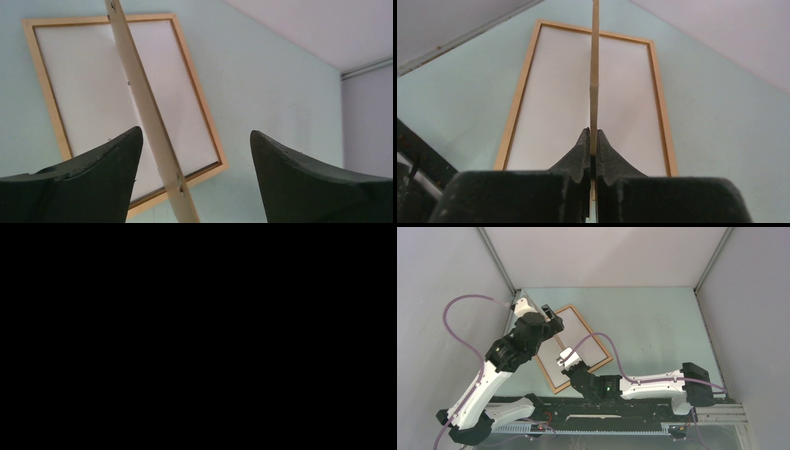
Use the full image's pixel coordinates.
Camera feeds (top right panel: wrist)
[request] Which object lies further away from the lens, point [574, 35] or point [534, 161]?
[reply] point [574, 35]
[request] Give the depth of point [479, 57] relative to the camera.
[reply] approximately 0.455 meters
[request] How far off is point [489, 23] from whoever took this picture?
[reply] approximately 0.544 meters
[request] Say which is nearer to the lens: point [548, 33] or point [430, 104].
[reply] point [430, 104]
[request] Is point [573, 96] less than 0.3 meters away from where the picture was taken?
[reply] no
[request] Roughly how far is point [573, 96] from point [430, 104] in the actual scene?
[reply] approximately 0.277 meters
